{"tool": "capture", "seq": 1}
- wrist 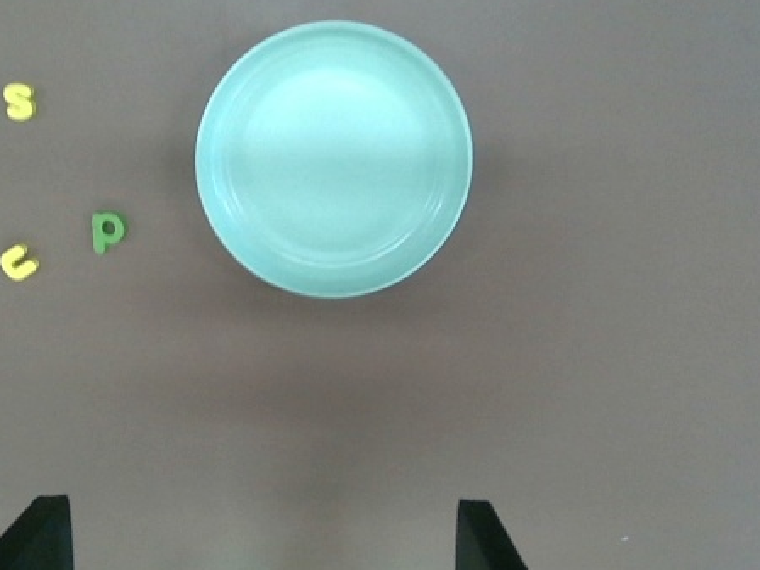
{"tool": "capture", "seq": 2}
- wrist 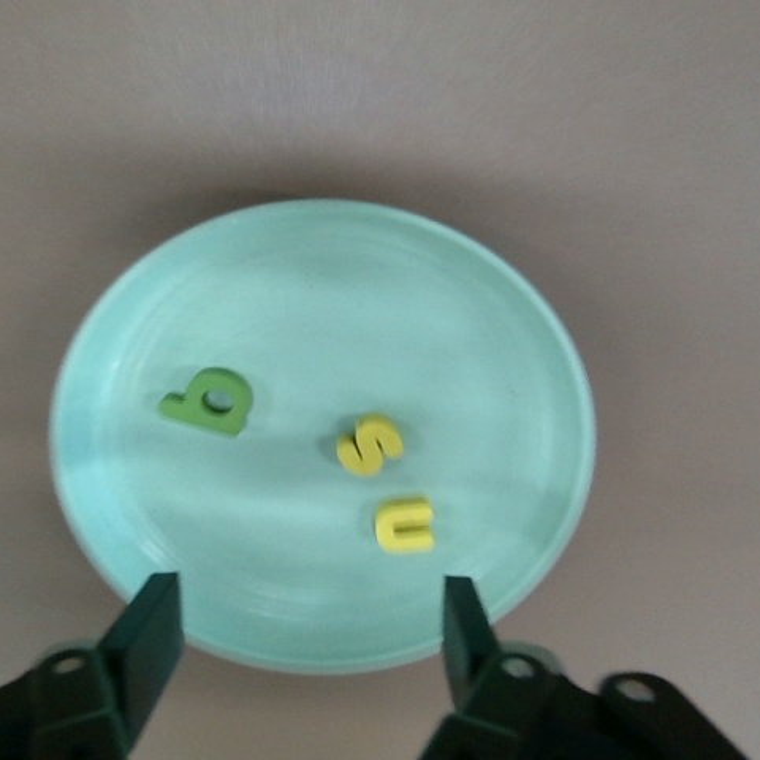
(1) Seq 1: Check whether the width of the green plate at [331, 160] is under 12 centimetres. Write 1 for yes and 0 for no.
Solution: 0
